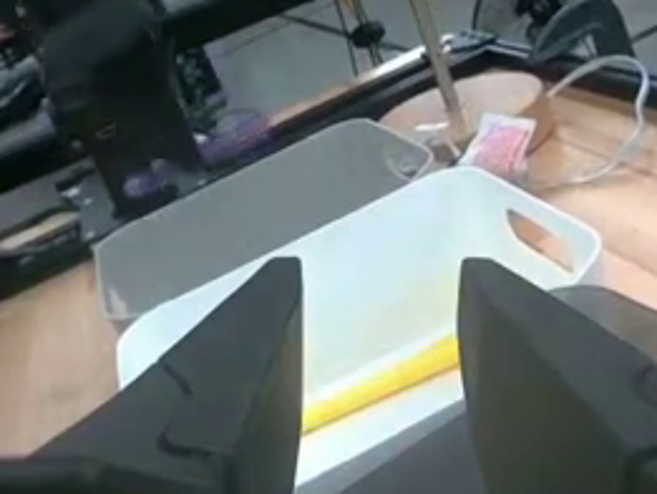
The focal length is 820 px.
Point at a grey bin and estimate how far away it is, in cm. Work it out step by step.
Pixel: (348, 165)
Edge pixels: (98, 287), (404, 138)
Apparent size = sqrt((404 - 98)^2 + (287 - 138)^2) = 340 px
Actual size: about 20.6 cm
Distance from the camera = focal length * actual size / apparent size = 820 * 20.6 / 340 = 49.7 cm
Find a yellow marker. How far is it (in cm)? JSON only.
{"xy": [431, 361], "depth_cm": 34.4}
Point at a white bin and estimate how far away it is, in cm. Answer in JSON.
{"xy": [381, 260], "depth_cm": 38.6}
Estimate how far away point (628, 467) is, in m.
0.062
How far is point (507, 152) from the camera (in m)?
0.525
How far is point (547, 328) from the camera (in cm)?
8.2
